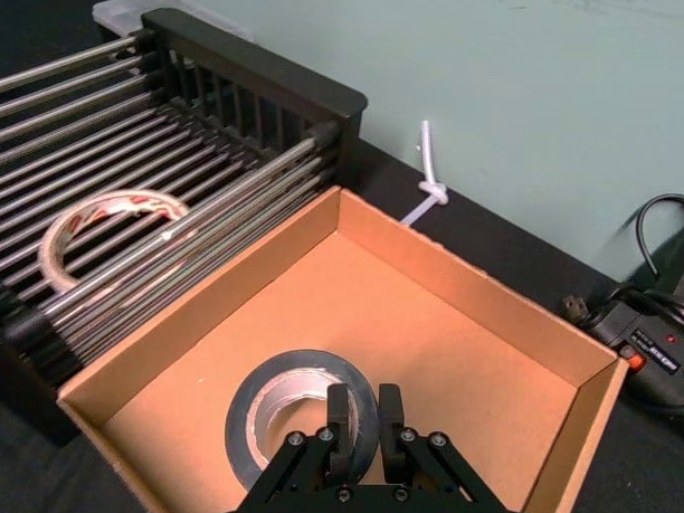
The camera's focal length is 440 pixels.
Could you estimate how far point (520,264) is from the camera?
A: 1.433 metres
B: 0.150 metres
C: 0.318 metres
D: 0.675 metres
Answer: C: 0.318 metres
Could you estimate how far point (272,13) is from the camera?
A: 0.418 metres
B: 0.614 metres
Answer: A: 0.418 metres
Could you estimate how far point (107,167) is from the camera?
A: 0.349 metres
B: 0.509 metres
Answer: A: 0.349 metres
